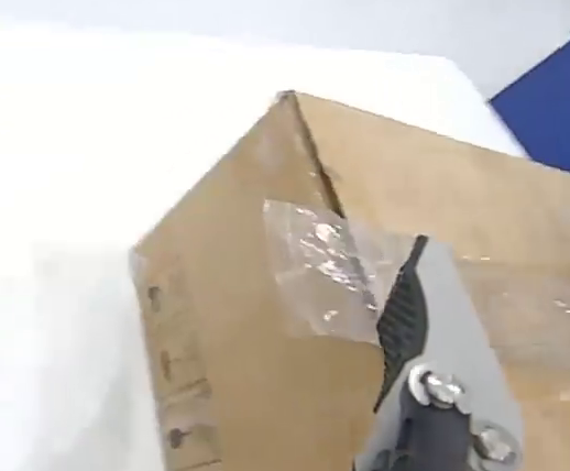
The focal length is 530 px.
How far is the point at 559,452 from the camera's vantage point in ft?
0.799

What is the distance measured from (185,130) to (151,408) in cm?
22.9

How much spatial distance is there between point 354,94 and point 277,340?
1.556 feet

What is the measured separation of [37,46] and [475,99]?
0.712 metres

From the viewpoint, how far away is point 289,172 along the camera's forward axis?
0.770 ft

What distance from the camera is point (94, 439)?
0.868ft

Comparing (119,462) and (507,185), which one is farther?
(507,185)

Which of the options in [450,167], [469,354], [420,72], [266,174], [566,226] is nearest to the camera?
[469,354]

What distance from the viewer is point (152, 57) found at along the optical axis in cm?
44.4

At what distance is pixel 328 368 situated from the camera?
211 mm

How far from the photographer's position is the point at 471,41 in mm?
3389

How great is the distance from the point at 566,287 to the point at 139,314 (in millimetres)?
229

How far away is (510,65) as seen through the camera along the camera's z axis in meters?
3.505

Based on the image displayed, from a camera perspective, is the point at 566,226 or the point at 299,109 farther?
the point at 566,226

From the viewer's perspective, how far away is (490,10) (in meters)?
3.906

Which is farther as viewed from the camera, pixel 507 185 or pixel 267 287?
pixel 507 185

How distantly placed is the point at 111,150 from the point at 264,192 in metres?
0.172

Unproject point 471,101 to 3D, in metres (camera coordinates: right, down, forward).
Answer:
(0.278, -0.204, 0.879)

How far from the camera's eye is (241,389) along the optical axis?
9.49 inches

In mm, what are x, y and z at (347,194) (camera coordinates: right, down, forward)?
(25, -17, 229)

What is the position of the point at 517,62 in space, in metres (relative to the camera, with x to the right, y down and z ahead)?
(1.404, -1.066, 3.580)

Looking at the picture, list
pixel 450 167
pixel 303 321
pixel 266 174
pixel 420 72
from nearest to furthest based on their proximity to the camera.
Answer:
pixel 303 321
pixel 266 174
pixel 450 167
pixel 420 72

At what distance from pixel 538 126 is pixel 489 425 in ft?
3.907
